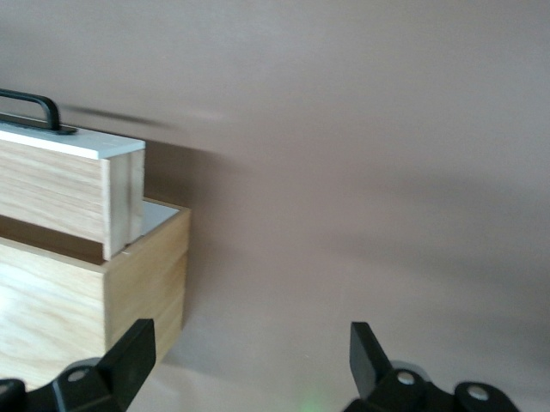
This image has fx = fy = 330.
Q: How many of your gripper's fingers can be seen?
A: Two of my gripper's fingers can be seen.
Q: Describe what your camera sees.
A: A pale wooden box-like object is on the left, with a raised upper part that has a light top and a black handle. The rest of the view is mostly a plain greyish surface with soft shadows. Black gripper fingers reach in from the bottom corners.
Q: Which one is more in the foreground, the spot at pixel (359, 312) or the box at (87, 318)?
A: box at (87, 318)
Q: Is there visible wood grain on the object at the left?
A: Yes, there is.
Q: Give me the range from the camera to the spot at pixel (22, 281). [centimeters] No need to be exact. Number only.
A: 37
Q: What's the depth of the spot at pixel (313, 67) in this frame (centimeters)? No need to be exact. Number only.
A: 42
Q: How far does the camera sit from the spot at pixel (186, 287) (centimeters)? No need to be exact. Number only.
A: 58
